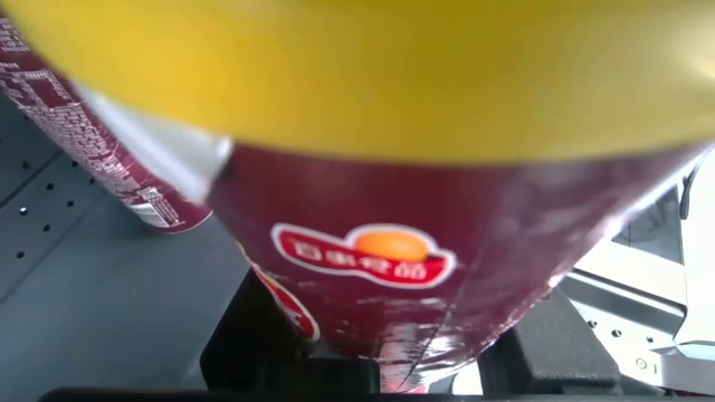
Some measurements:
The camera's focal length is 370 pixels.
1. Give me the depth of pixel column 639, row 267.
Pixel column 639, row 267 sits about 43.4 cm away.
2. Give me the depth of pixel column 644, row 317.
Pixel column 644, row 317 sits about 42.6 cm away.
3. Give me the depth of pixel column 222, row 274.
Pixel column 222, row 274 sits about 27.3 cm away.
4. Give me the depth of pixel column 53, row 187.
Pixel column 53, row 187 sits about 27.8 cm away.
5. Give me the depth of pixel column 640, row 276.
Pixel column 640, row 276 sits about 42.9 cm away.
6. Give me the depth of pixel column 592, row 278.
Pixel column 592, row 278 sits about 44.6 cm away.
